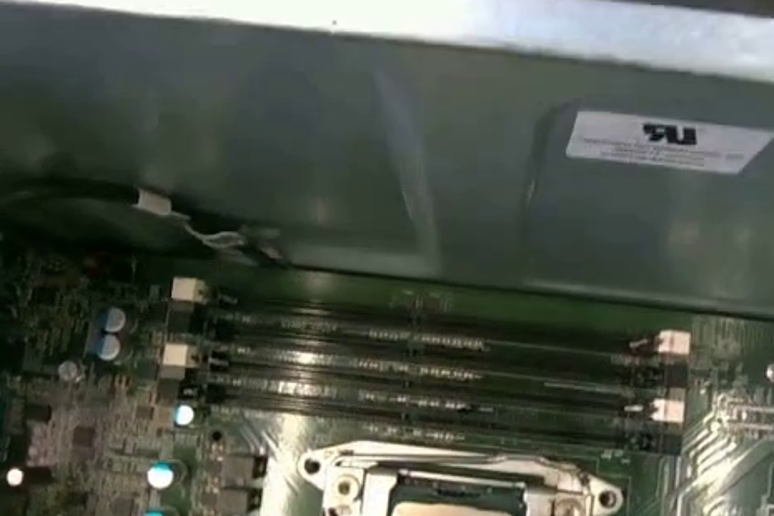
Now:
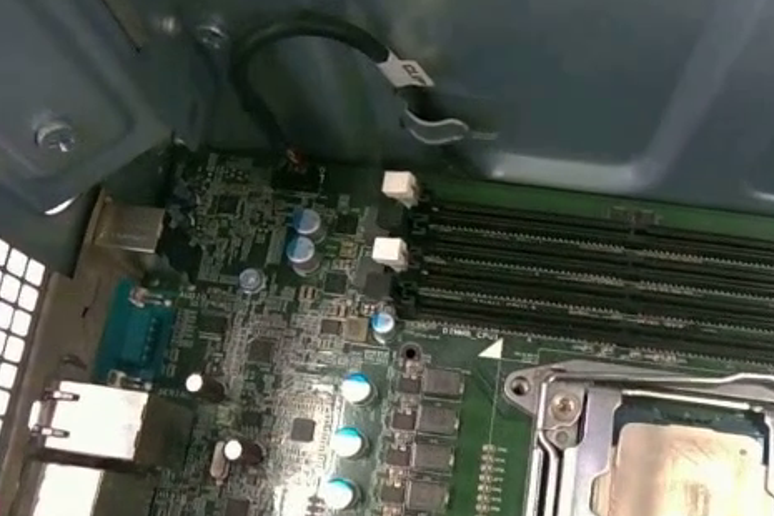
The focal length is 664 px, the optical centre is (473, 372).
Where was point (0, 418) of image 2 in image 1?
out of view
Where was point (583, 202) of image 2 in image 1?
[374, 287]
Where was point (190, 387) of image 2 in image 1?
[12, 480]
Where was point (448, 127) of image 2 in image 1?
[225, 237]
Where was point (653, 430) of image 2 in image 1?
[422, 508]
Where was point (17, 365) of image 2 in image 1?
out of view
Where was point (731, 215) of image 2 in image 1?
[512, 298]
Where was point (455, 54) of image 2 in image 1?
[201, 196]
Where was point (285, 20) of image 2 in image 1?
[27, 185]
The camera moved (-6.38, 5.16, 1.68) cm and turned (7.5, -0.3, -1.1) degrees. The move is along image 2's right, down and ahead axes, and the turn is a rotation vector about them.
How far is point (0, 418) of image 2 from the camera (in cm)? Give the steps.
Match in image 1: out of view, so can't triangulate
Depth by eye ≈ 14.7 cm
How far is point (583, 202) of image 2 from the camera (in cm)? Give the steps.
Match in image 1: (374, 287)
Lens distortion: small
Corrected for the turn = (374, 287) rotated by (-7.5, 0.3, 1.1) degrees = (379, 373)
Disparity in x = 379 - 583 = -204 px
Pixels from centre = 379 - 473 = -94 px
Depth = (focal length * move right - pixels from centre * move ahead) / disparity = (664 * (-6.38) - (-94) * 1.68) / (-204) = (-4236.32 - (-157.92)) / (-204) = -4078.4 / (-204) = 20.0 cm
